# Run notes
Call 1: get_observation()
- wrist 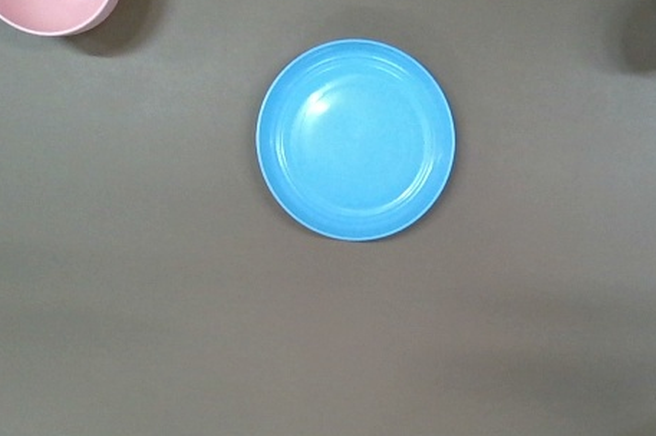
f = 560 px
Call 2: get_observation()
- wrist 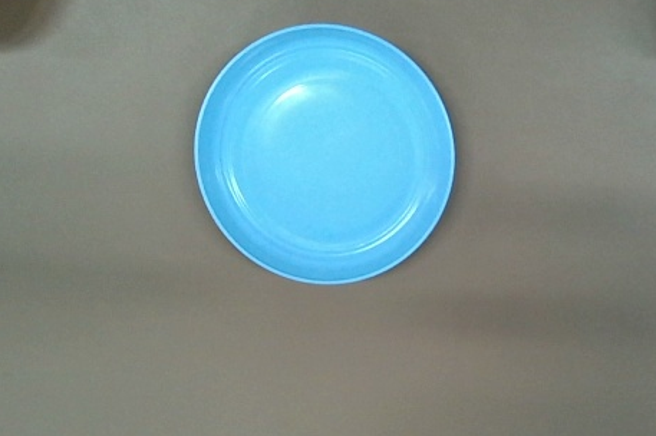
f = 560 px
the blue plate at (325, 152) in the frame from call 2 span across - 7.9 inches
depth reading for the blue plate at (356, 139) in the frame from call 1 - 22.5 inches
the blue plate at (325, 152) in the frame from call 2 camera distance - 17.4 inches
